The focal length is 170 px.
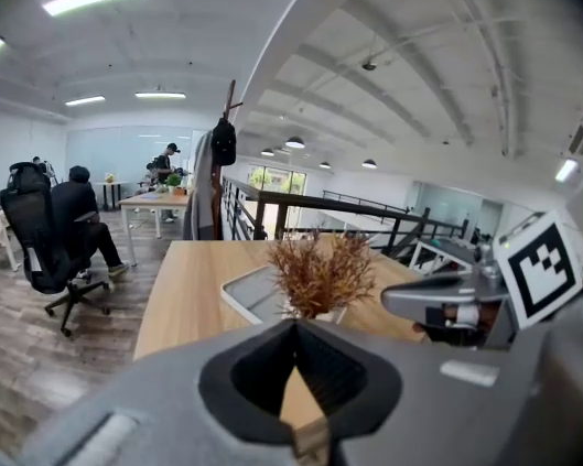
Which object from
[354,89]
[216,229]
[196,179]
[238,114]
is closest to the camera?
[196,179]

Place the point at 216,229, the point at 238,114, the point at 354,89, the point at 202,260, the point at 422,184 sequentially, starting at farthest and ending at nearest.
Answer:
the point at 422,184 → the point at 354,89 → the point at 238,114 → the point at 216,229 → the point at 202,260

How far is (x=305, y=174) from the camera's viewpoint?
6.426 m

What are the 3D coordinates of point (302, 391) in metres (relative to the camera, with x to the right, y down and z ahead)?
(0.022, 0.298, 0.238)

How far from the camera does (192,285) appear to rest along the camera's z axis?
1.484 feet

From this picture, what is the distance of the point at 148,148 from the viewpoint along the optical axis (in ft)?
11.220

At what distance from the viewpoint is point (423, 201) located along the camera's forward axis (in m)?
5.100

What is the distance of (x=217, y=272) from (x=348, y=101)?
17.009 feet

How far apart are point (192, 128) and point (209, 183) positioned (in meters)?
4.403

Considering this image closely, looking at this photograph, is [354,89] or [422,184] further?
[422,184]

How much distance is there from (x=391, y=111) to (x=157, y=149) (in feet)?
21.343

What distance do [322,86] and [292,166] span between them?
3234 millimetres

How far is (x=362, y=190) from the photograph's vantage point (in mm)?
6091

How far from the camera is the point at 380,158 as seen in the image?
5519 millimetres

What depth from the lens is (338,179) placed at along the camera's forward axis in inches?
258.56

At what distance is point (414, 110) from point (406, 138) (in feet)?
5.997

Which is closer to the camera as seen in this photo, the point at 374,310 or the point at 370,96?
the point at 374,310

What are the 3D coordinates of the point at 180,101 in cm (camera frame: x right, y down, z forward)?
(-293.8, -353.0, 326.5)

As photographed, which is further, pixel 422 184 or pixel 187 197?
pixel 422 184

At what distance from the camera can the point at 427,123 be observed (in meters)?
3.564

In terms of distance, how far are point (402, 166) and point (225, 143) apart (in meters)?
6.296

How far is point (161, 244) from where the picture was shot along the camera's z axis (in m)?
2.088

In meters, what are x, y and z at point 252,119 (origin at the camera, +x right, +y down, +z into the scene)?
(-1.312, -3.930, 5.039)
